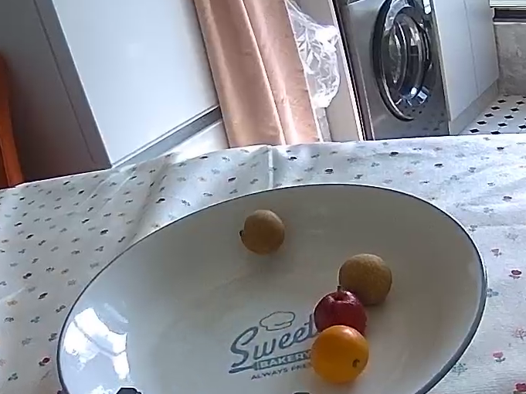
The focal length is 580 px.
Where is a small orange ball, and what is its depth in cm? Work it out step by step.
Pixel: (339, 352)
Opposite edges: (310, 348), (367, 359)
Size in pixels = √((367 − 310)² + (359 − 348)²) = 58 px
True size ≈ 2.5 cm
Distance from the camera = focal length × true size / size in pixels = 580 × 2.5 / 58 = 25.0 cm
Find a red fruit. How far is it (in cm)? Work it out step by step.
Pixel: (339, 307)
Opposite edges: (315, 309), (365, 312)
Size in pixels = √((365 − 315)² + (312 − 309)²) = 50 px
True size ≈ 2.5 cm
Distance from the camera = focal length × true size / size in pixels = 580 × 2.5 / 50 = 29.0 cm
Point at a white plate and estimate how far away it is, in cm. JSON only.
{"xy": [193, 320], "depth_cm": 31.9}
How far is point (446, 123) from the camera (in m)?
2.040
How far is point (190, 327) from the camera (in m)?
0.314
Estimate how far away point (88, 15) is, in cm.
101.2
